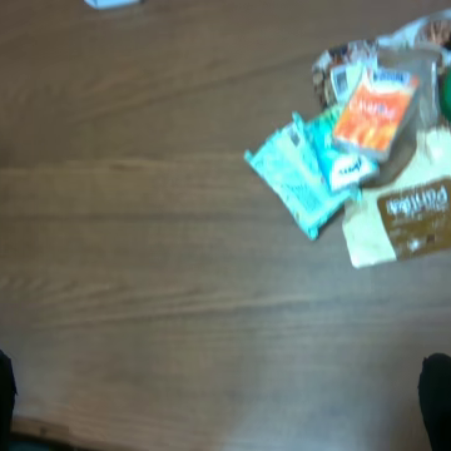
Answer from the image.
### To grasp the orange packet at (375,114), what opening width is needed (centimeters)?
4.9

### How much length does the orange packet at (375,114) have (centimeters)?
7.9

### Based on this photo, what's the distance between the small packet at (447,201) and the teal packet at (283,163) (centimeters)?
16.2

### The orange packet at (375,114) or the teal packet at (283,163): which one is farther away from the camera?
teal packet

